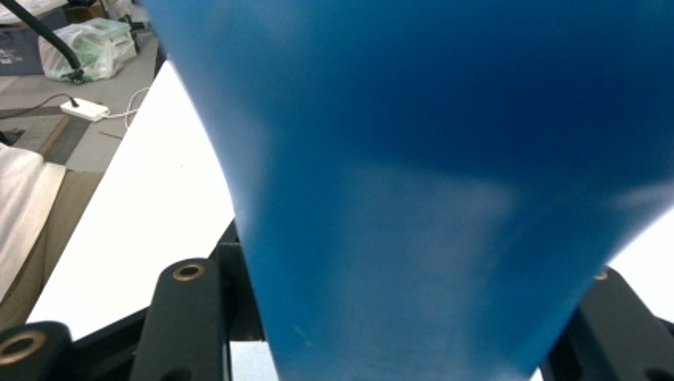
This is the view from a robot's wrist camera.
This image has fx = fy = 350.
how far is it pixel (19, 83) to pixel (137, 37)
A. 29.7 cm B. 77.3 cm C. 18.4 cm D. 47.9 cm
B.
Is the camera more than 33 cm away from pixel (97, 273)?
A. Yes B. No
B.
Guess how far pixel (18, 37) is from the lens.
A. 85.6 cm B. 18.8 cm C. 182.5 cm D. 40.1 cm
C.
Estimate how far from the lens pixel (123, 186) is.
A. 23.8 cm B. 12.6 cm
A.
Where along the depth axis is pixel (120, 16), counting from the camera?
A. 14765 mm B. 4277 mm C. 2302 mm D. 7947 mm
C.
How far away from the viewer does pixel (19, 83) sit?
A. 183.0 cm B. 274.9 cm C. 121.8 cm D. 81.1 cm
A.
